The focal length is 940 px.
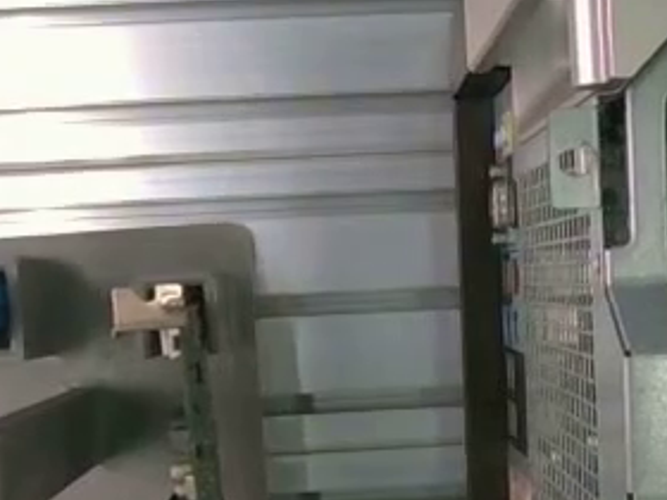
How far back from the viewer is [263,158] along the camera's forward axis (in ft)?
1.25

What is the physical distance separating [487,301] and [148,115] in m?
0.15

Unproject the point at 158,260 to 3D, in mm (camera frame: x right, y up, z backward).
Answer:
(-69, -5, -375)

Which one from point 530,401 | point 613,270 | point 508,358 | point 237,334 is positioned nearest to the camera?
point 613,270

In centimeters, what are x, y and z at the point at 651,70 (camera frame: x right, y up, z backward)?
(7.7, 4.3, -22.6)

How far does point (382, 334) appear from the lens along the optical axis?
1.241ft

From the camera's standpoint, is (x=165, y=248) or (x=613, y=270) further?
(x=165, y=248)

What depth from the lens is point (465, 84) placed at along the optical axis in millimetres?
348

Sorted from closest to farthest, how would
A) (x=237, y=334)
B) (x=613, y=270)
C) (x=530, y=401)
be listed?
(x=613, y=270), (x=530, y=401), (x=237, y=334)

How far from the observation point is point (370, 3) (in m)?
0.38

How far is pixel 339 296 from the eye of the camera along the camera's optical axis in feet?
1.24

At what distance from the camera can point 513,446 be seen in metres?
0.35

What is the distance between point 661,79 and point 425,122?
160mm

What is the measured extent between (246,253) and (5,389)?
0.11 metres

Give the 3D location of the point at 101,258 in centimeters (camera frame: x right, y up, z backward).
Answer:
(-9.1, -0.4, -37.4)

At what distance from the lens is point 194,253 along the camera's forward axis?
1.231 ft

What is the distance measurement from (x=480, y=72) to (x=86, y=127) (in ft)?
0.52

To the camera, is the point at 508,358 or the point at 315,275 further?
the point at 315,275

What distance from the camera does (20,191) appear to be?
0.38 metres

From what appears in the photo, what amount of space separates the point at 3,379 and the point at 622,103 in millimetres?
261

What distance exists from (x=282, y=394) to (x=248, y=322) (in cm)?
3.2

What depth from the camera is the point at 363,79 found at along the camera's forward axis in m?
0.38

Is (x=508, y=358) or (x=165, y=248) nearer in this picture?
(x=508, y=358)
